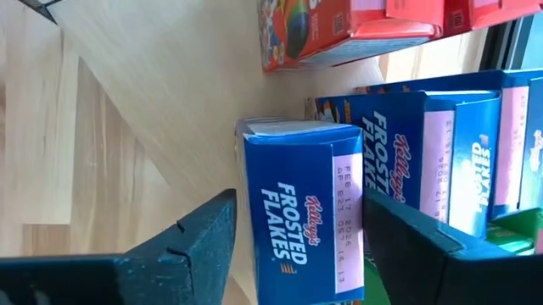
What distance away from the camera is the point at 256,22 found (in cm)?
20.3

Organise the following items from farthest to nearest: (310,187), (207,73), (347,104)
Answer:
(207,73) > (347,104) > (310,187)

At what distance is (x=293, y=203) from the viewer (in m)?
0.093

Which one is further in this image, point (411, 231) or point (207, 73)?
point (207, 73)

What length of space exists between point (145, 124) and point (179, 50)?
5.7cm

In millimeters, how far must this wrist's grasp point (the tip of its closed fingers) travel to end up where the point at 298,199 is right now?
17

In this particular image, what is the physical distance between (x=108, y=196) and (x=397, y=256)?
0.771ft

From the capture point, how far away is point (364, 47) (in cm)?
12.1

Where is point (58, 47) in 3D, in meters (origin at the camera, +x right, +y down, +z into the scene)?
(-0.164, -0.080, 0.206)

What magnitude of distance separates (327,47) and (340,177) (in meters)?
0.057

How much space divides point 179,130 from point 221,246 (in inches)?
5.40

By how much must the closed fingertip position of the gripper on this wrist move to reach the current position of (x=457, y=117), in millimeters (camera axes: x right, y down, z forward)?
(64, -33, 4)

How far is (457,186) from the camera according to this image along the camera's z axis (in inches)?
4.70

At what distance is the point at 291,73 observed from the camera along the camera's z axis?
21.6cm

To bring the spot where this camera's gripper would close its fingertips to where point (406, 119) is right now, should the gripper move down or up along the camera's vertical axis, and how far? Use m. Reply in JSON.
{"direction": "up", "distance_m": 0.033}

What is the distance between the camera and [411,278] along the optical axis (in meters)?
0.073

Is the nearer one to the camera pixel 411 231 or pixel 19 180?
pixel 411 231

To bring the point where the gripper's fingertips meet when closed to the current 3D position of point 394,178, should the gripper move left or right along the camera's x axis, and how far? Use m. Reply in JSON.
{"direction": "right", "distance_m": 0.045}

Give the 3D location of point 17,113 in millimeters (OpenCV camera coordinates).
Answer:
(-194, -30, 205)

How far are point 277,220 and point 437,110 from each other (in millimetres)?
78

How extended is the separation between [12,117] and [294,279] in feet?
0.790

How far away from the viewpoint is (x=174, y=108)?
0.195 metres

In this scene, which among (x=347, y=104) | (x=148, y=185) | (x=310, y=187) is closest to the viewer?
(x=310, y=187)

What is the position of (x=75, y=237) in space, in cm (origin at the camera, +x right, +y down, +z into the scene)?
(-17.0, 7.1, 23.0)

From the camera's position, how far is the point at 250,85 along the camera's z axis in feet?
0.685

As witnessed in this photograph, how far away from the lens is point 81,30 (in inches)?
6.73

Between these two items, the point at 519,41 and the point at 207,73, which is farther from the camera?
the point at 519,41
